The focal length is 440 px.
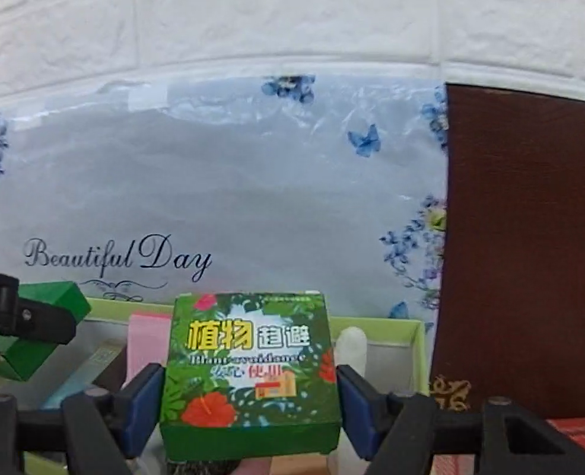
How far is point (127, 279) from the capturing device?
319 millimetres

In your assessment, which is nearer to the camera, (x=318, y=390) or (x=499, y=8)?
(x=318, y=390)

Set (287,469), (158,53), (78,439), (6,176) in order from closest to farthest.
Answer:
(78,439), (287,469), (158,53), (6,176)

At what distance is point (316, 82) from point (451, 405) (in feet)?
0.838

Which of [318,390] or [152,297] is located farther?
[152,297]

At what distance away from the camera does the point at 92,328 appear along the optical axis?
0.338 m

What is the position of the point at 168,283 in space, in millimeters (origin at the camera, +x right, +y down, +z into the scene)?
(-91, 33, 313)

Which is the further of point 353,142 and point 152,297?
point 152,297

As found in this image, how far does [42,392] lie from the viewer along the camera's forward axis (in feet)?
0.899

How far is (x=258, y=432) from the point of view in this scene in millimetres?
117

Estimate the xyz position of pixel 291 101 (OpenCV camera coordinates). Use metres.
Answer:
(0.000, -0.082, 0.257)

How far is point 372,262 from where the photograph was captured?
282 millimetres

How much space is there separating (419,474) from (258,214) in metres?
0.231

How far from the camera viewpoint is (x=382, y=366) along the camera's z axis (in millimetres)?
295

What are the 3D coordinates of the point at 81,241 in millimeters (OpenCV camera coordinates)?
(-162, 1, 313)

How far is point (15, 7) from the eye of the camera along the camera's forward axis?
27.6cm

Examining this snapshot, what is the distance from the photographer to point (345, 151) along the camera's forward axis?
262 mm

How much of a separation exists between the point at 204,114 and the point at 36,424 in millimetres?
226

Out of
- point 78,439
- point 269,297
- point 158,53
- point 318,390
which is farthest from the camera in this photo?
point 158,53

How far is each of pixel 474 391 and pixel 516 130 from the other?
19.4 centimetres

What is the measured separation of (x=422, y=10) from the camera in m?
0.245

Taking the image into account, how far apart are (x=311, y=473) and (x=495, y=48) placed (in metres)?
0.271

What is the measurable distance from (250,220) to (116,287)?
12.6 centimetres
